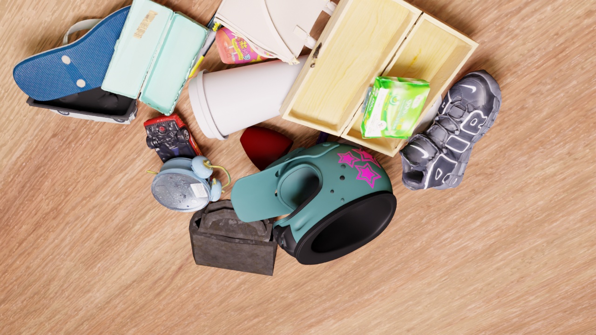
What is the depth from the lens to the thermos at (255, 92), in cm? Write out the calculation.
Opposite edges: (188, 83), (303, 66)
Actual span across the line of sight ≈ 21.0 cm
Apparent span = √((303 - 188)² + (83 - 66)²) = 116 px
Focal length ≈ 430 px
Distance from the camera = focal length · actual span / apparent span = 430 · 21.0 / 116 = 77.8 cm
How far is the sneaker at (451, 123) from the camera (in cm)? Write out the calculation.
Opposite edges: (497, 82), (411, 190)
Actual span across the line of sight ≈ 24.6 cm
Apparent span = √((497 - 411)² + (190 - 82)²) = 138 px
Distance from the camera = focal length · actual span / apparent span = 430 · 24.6 / 138 = 76.7 cm
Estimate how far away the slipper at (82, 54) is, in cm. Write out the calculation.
Opposite edges: (12, 74), (129, 13)
Actual span across the line of sight ≈ 23.9 cm
Apparent span = √((129 - 12)² + (74 - 13)²) = 132 px
Distance from the camera = focal length · actual span / apparent span = 430 · 23.9 / 132 = 77.9 cm
